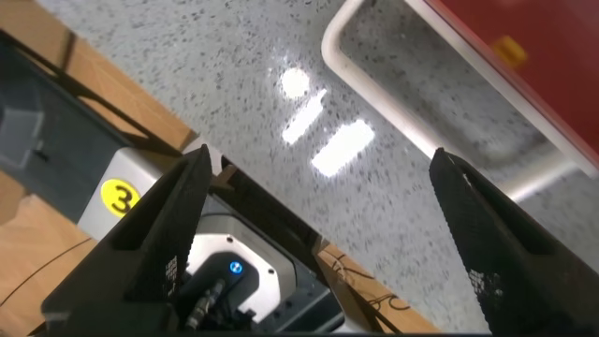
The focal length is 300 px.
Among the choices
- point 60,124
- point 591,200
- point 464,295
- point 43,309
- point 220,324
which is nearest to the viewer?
point 43,309

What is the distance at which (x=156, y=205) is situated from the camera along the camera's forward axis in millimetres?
94

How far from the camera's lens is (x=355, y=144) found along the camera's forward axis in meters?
0.223

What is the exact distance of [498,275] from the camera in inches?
3.30

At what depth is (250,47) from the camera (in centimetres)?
21.0

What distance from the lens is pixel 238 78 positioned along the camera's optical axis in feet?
0.728

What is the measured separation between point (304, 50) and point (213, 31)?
0.066 meters

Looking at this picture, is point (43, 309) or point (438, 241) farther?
point (438, 241)

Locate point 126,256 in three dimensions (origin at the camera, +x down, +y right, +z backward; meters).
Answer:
(0.021, -0.042, -0.075)

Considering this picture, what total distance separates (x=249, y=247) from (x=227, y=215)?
44 mm

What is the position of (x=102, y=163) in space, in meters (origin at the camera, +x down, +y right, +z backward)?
(-0.009, -0.207, -0.321)

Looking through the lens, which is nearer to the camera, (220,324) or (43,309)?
(43,309)

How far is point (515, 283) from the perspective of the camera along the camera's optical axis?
7.6 cm

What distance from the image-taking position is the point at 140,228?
0.283 feet

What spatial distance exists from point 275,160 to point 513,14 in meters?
0.176

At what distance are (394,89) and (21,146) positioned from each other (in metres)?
0.398

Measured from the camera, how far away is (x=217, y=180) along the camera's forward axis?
1.241 feet

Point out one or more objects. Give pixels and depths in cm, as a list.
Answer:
- handle (374, 91): 17.3 cm
